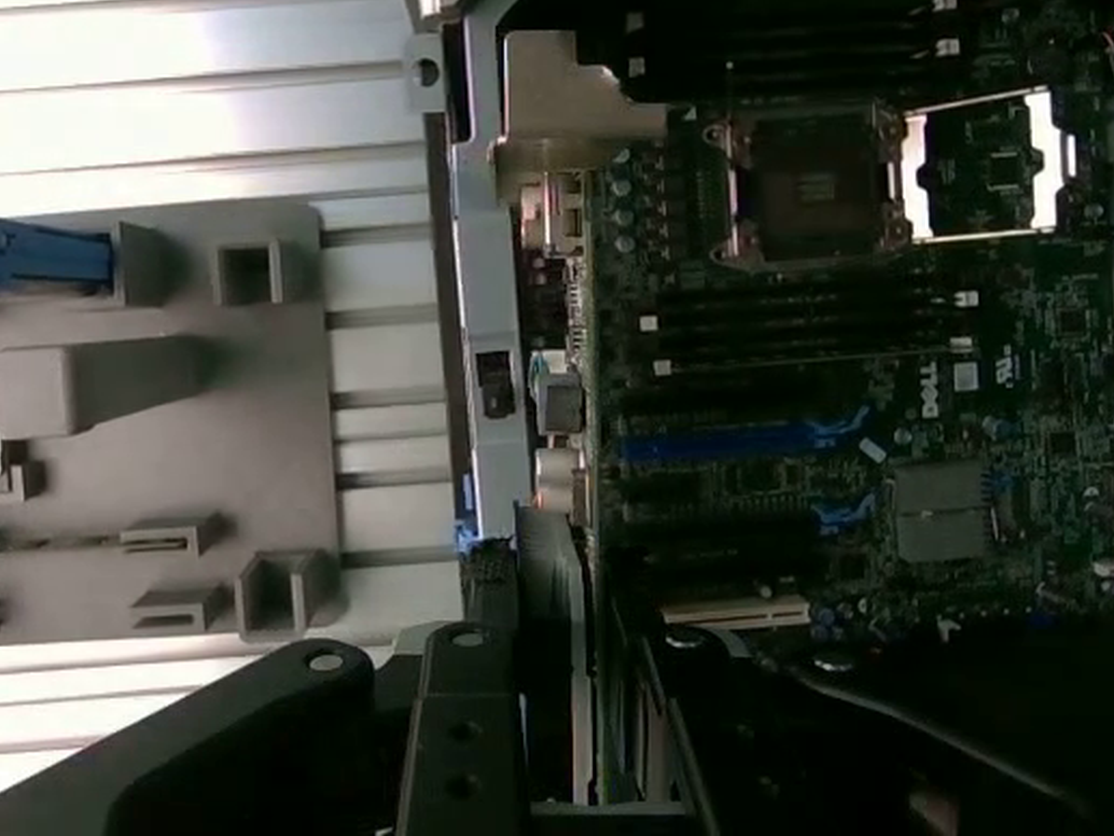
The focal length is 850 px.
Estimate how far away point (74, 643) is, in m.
0.409
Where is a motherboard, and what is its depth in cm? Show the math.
Pixel: (845, 356)
Edges: (827, 99), (875, 638)
Apparent size = √((875 − 827)² + (638 − 99)²) = 541 px
True size ≈ 25.7 cm
Depth = focal length × true size / apparent size = 850 × 25.7 / 541 = 40.4 cm
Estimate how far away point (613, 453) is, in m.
0.400
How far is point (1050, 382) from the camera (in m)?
0.402
